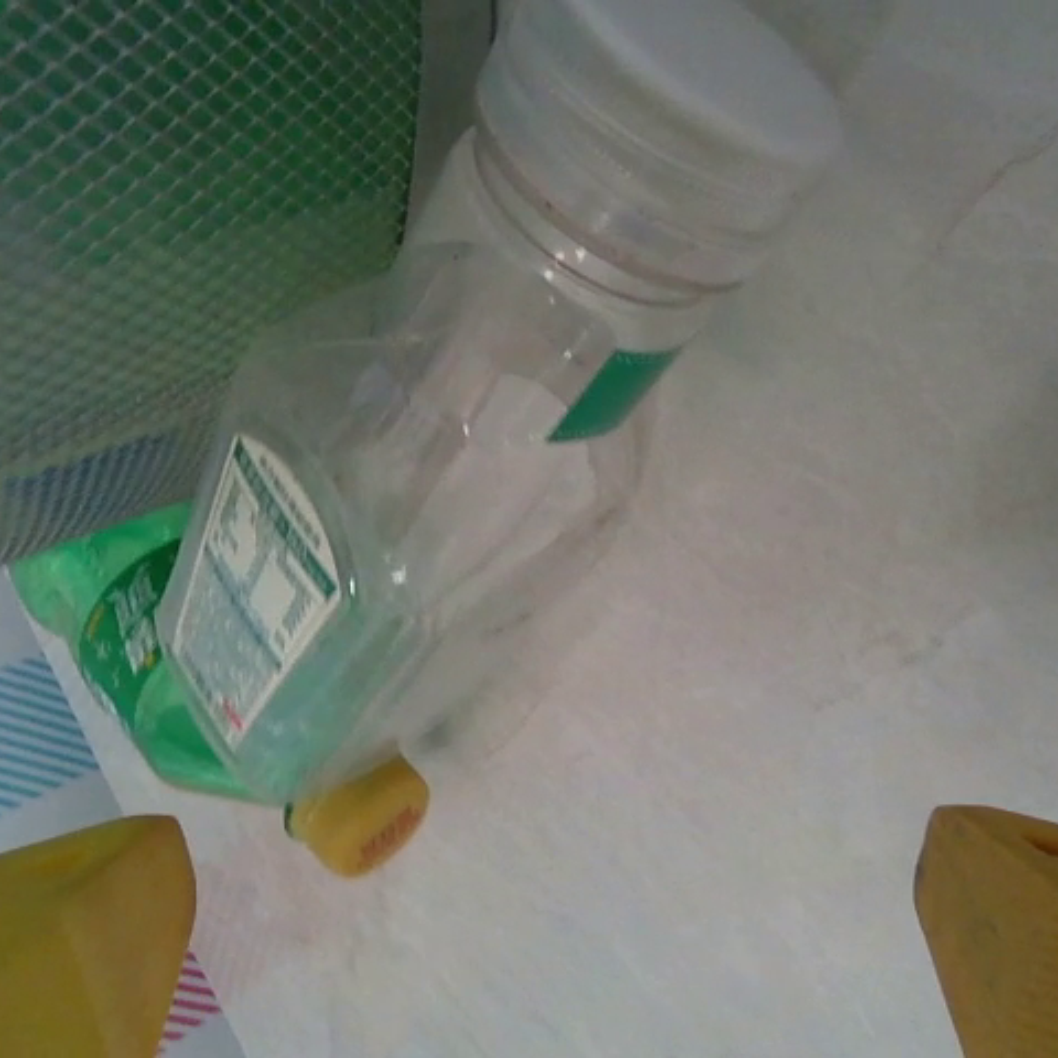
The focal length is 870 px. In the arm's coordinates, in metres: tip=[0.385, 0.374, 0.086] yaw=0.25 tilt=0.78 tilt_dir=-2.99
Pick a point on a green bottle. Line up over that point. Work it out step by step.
Green bottle: at (120, 640)
Spot straight below the gripper: (854, 631)
Offset right in the image ≈ -0.162 m
Offset up in the image ≈ -0.039 m
Image right, in the arm's axes = (cos(yaw), sin(yaw)) = (cos(0.25), sin(0.25)) = (0.969, 0.247)
Image up, in the arm's axes = (-sin(yaw), cos(yaw)) = (-0.247, 0.969)
Move = offset right × image right + offset up × image up = -0.162 × (0.969, 0.247) + (-0.039) × (-0.247, 0.969) = (-0.147, -0.078) m
New position = tip + move = (0.385, 0.374) + (-0.147, -0.078) = (0.238, 0.296) m
Distance to move = √((-0.147)² + (-0.078)²) = 0.166 m
Lined up before moving (within 0.02 m)? 0.166 ≥ 0.02, so no
